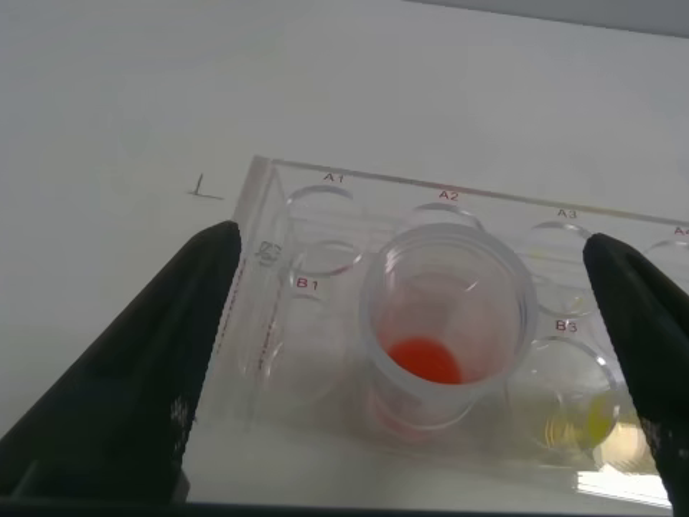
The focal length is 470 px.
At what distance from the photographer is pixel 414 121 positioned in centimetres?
24.5

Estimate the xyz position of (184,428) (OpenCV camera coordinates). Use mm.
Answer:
(-30, 32, 88)

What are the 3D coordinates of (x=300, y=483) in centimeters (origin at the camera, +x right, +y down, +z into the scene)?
(-1.6, 8.5, 17.5)

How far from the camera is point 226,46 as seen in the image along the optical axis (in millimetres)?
272

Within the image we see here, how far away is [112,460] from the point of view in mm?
67

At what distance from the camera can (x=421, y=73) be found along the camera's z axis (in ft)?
0.850

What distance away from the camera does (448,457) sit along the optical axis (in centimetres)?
17.6

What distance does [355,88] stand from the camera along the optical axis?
256 mm

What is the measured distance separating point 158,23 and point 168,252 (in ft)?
0.500

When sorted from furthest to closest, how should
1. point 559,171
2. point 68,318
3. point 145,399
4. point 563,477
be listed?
point 559,171
point 68,318
point 563,477
point 145,399

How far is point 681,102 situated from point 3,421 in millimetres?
358

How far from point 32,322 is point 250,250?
0.097 metres

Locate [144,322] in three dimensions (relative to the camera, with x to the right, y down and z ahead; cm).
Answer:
(-3.6, 1.1, 8.6)

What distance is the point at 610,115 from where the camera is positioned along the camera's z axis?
0.243 meters

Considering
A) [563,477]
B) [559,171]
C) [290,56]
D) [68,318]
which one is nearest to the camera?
[563,477]

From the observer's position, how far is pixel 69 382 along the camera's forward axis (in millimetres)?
75

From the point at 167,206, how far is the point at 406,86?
140mm

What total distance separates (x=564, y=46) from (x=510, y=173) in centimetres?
10.0

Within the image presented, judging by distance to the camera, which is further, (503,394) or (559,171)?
(559,171)

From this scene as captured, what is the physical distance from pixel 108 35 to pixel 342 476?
27.2cm

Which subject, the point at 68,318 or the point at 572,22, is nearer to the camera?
the point at 68,318

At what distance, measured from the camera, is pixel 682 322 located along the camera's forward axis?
8.2 centimetres
